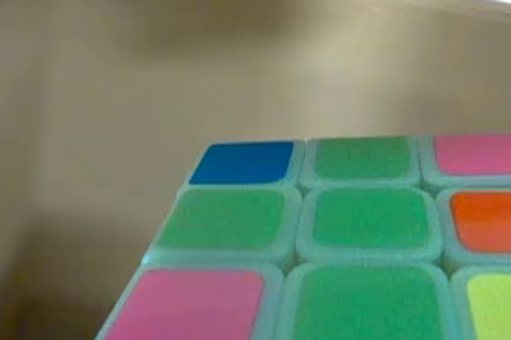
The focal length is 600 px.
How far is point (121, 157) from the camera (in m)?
0.21
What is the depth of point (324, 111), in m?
0.20
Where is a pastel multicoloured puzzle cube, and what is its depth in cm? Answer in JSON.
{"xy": [365, 222], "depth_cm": 8.0}
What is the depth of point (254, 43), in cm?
20.1
